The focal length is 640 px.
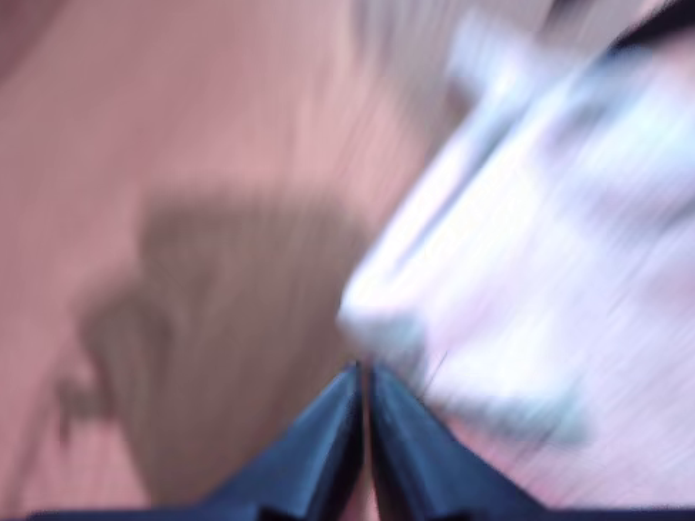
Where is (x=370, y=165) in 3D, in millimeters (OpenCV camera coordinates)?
(10, -39, 261)

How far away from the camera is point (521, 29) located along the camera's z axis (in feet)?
0.880

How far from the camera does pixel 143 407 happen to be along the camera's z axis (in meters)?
0.249

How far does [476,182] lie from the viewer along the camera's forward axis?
255mm

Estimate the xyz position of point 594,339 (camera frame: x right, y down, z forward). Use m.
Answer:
(0.092, 0.030, 0.243)

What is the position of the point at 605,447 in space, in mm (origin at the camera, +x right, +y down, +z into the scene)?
(94, 68, 237)

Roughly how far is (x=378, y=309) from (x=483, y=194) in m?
0.062

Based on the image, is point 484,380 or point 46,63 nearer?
point 484,380

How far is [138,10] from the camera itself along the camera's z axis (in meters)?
0.280

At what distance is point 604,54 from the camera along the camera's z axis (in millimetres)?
263

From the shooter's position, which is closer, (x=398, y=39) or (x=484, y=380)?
(x=484, y=380)

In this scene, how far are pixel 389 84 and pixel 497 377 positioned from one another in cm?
12.6

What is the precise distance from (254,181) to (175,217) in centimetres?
3.5

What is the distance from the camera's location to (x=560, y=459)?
0.779 ft

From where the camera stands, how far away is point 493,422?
9.47 inches

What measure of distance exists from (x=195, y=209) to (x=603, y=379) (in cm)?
17.1

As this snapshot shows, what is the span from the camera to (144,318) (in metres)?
0.256

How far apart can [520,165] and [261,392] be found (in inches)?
5.31

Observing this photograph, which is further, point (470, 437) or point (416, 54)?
point (416, 54)

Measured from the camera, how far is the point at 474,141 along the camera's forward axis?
0.259 metres

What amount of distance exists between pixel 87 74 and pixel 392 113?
13.2cm
